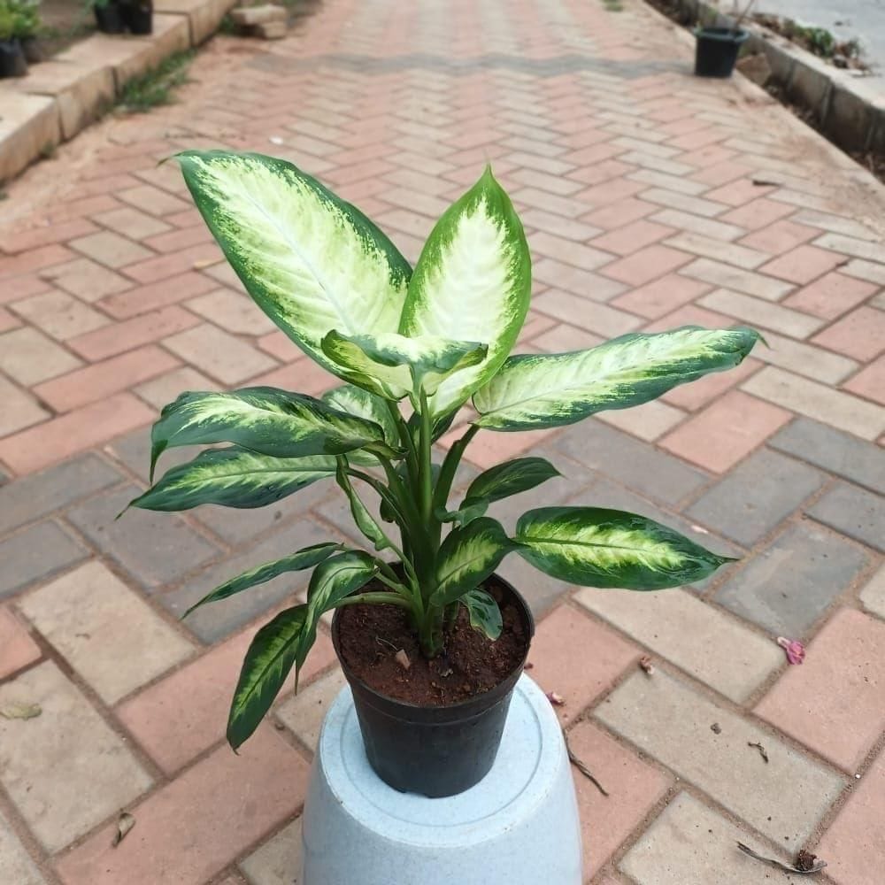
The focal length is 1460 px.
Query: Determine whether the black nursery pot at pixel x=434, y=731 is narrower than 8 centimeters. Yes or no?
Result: no
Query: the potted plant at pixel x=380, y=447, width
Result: 37.8 centimeters
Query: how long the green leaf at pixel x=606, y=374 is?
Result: 17.0 centimeters
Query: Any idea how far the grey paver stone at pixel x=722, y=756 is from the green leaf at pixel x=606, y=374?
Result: 46.7 centimeters
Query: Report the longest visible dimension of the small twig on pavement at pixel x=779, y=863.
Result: 6.5 centimeters
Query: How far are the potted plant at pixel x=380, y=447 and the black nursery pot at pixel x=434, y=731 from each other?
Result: 18.9 centimeters
